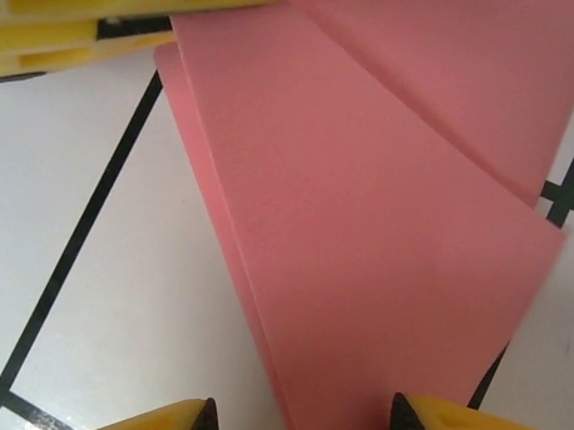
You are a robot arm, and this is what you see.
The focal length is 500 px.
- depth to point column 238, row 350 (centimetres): 11.3
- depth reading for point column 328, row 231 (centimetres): 11.2
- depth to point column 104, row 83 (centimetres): 12.9
